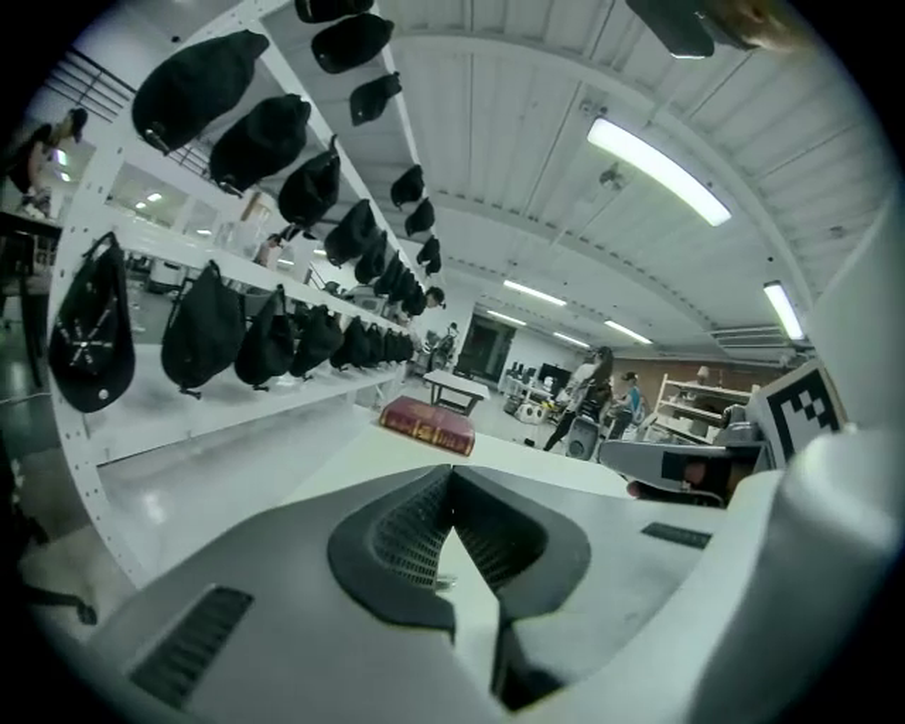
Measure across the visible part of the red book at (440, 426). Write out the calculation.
Actual size ≈ 21.2 cm
Endpoints: (385, 408), (474, 438)
Apparent size = √((474 − 385)² + (438 − 408)²) = 94 px
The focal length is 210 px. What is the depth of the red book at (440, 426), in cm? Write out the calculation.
Distance from the camera = focal length × actual size / apparent size = 210 × 21.2 / 94 = 47.4 cm
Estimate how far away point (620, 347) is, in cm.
443.5
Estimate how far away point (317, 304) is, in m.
0.641
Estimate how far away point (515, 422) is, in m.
4.059
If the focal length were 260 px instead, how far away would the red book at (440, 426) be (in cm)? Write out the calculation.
Distance from the camera = focal length × actual size / apparent size = 260 × 21.2 / 94 = 58.6 cm
